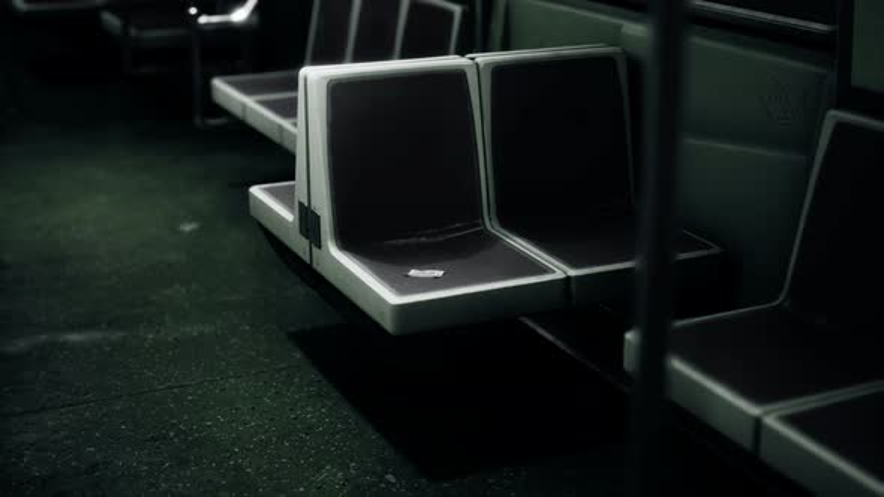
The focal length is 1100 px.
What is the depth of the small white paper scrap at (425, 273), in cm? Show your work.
Edge pixels: (406, 273), (444, 273)
Actual size ≈ 11.3 cm
Size in the image = 444 - 406 = 38 px
Depth = focal length × actual size / size in the image = 1100 × 11.3 / 38 = 327.1 cm
